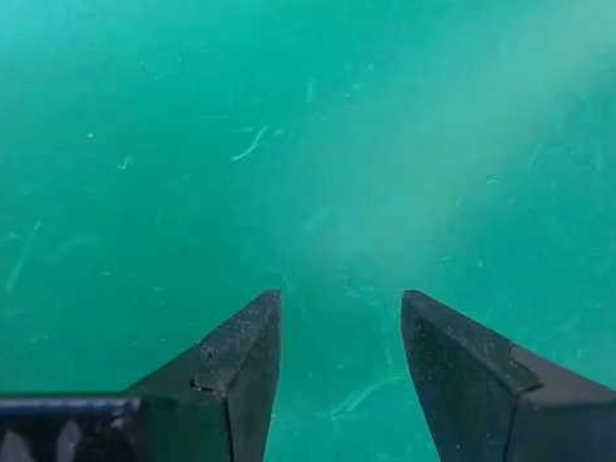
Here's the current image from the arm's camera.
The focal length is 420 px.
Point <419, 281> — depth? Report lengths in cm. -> 17.6 cm
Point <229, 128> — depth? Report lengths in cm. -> 16.6 cm
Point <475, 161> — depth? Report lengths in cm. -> 18.9 cm
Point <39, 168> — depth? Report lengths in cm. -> 15.0 cm
